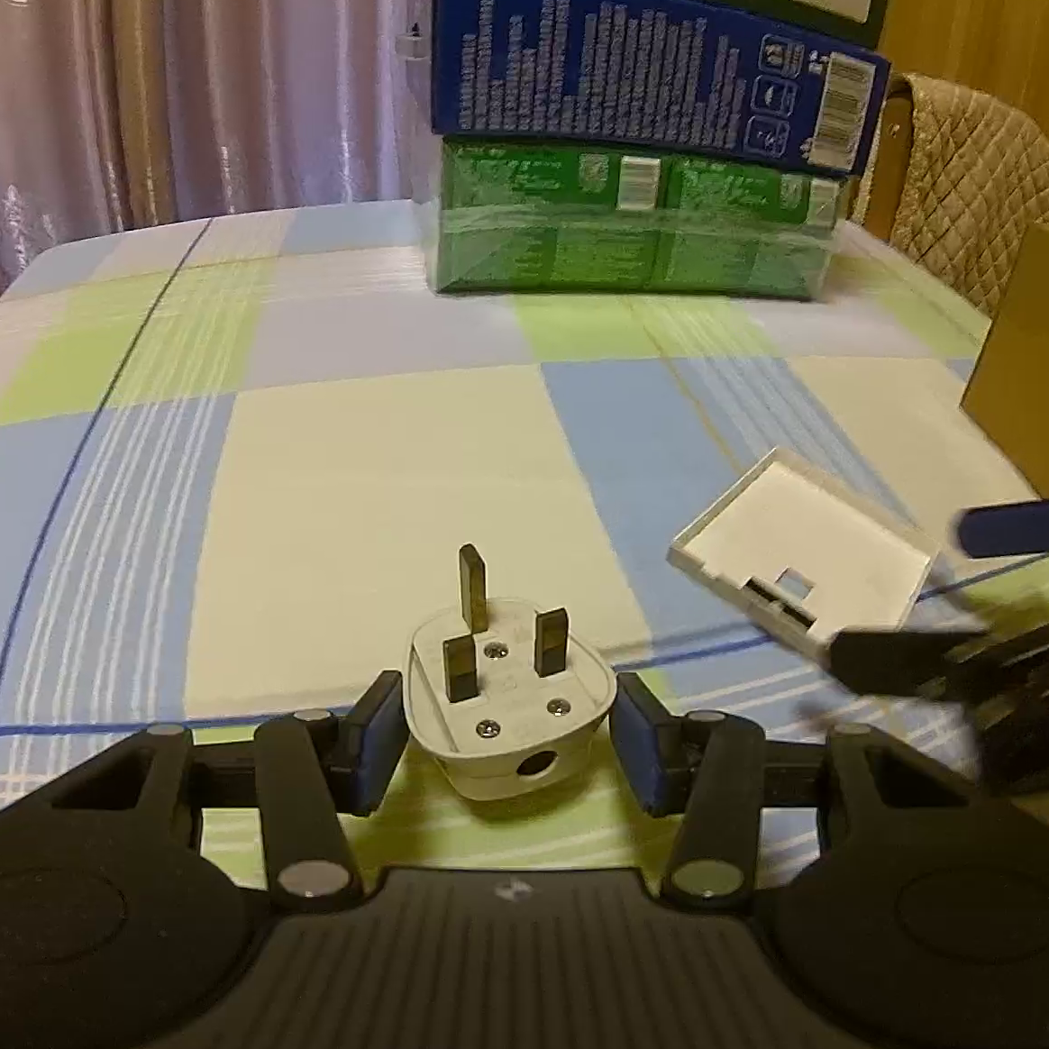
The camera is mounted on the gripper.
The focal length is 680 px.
Question: Should the camera swing right or left to bring the small white box located at x=810, y=558 toward the centre of the view?
a) left
b) right
Answer: b

Question: Suppose a camera move to centre the small white box located at x=810, y=558 is too small. Which side of centre will the small white box located at x=810, y=558 still be on, left or right?
a) left
b) right
Answer: b

